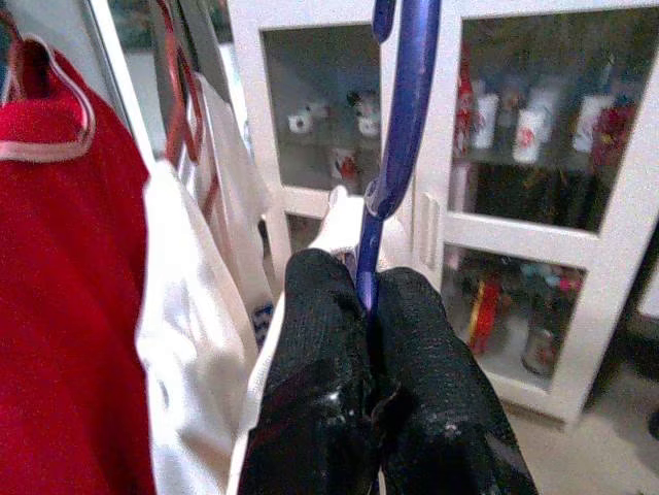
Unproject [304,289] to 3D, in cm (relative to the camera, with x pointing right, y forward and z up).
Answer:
(-0.5, 7.9, -0.8)

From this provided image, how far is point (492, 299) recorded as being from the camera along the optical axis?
86.2 cm

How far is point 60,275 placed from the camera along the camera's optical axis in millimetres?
247

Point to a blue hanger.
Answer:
(403,103)

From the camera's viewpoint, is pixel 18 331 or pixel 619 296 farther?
pixel 619 296

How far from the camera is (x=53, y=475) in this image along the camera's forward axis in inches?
8.68

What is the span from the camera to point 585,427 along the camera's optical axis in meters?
0.888

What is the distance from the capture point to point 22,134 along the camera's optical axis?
245 millimetres

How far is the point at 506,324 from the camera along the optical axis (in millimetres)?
889

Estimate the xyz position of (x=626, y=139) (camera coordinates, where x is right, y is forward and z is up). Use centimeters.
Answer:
(42.1, 59.1, 14.8)

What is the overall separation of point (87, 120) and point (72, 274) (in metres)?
0.122

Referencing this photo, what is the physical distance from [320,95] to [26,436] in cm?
86.8

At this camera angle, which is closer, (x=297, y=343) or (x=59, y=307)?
(x=297, y=343)

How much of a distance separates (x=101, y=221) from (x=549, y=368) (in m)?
0.878

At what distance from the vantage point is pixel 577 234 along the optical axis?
676 millimetres

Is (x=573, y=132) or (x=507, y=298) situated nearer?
(x=573, y=132)

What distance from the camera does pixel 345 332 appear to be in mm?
67
